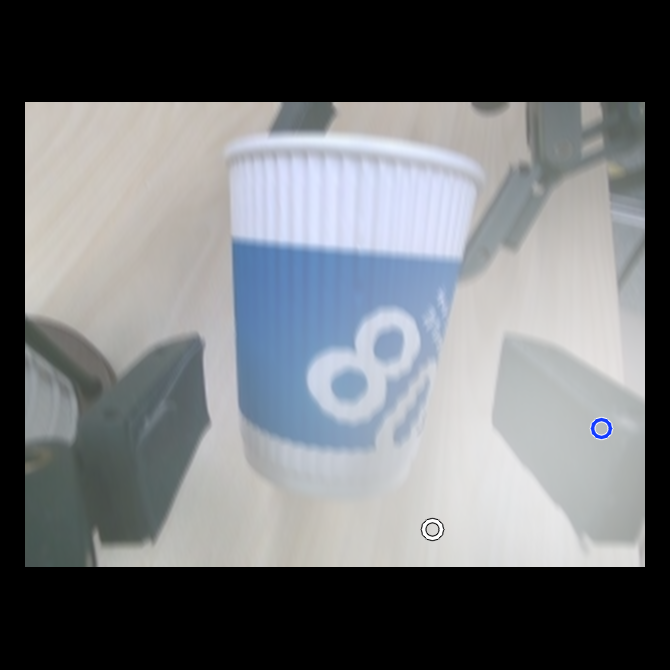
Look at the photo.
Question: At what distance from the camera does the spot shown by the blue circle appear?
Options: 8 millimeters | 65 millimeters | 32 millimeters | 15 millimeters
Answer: 65 millimeters

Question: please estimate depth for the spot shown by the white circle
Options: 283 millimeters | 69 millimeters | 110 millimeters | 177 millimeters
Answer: 177 millimeters

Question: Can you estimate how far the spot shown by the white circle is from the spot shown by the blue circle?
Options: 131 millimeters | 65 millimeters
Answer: 131 millimeters

